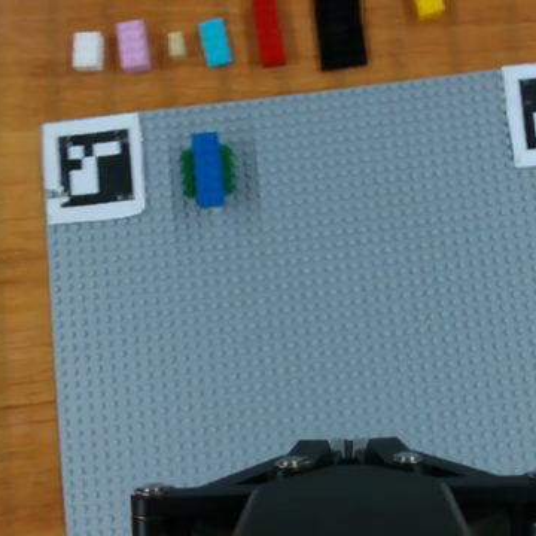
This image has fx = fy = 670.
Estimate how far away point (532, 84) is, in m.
0.46
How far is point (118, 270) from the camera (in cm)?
45.2
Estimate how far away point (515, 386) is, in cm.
43.5
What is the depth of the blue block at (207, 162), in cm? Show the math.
Real size ~ 4.9 cm
Edge pixels: (204, 132), (212, 206)
Apparent size = sqrt((212 - 204)**2 + (206 - 132)**2) = 74 px
Distance = focal length * real size / apparent size = 670 * 4.9 / 74 = 44.4 cm
